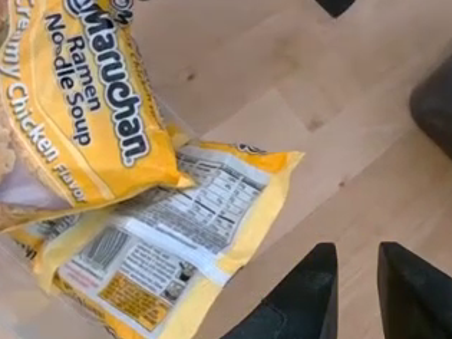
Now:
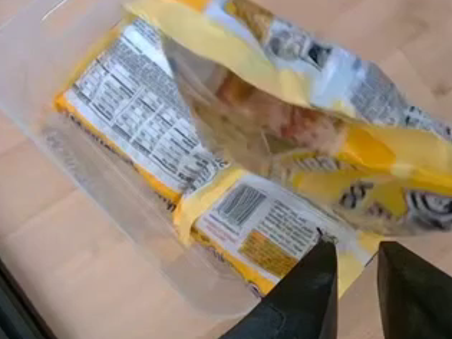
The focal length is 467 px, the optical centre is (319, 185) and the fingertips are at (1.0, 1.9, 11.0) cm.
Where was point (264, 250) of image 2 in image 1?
[124, 291]
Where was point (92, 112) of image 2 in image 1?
out of view
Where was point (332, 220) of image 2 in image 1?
[194, 251]
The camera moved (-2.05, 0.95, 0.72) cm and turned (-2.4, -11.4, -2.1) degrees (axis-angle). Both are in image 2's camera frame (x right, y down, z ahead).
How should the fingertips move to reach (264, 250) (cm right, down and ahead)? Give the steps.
Same point in image 1: (124, 291)
Lens distortion: small
Without the rotation = (124, 291) rotated by (2.4, 11.4, 2.1) degrees = (224, 260)
Disparity in x = 224 - 264 = -40 px
Pixels from centre = 224 - 319 = -95 px
Depth = (focal length * move right - pixels from centre * move ahead) / disparity = (467 * (-2.05) - (-95) * 0.72) / (-40) = (-957.35 - (-68.4)) / (-40) = -888.95 / (-40) = 22.2 cm
Right of the camera = (x - centre x) * depth / focal length = (264 - 319) * 22.2 / 467 = -2.6 cm
Down from the camera = (y - centre y) * depth / focal length = (250 - 185) * 22.2 / 467 = 3.1 cm
From the fingertips = (right, down, depth) - fingertips = (-2.6, 3.1, 22.2) - (1.0, 1.9, 11.0) = (-3.6, 1.2, 11.2) cm
Between the fingers? no
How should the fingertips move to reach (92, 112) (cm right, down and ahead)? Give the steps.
Same point in image 1: out of view, so can't triangulate
Estimated depth ≈ 29.0 cm
Right of the camera = (x - centre x) * depth / focal length = (92 - 319) * 29.0 / 467 = -14.1 cm
Down from the camera = (y - centre y) * depth / focal length = (112 - 185) * 29.0 / 467 = -4.5 cm
From the fingertips = (right, down, depth) - fingertips = (-14.1, -4.5, 29.0) - (1.0, 1.9, 11.0) = (-15.1, -6.4, 18.0) cm
Between the fingers? no
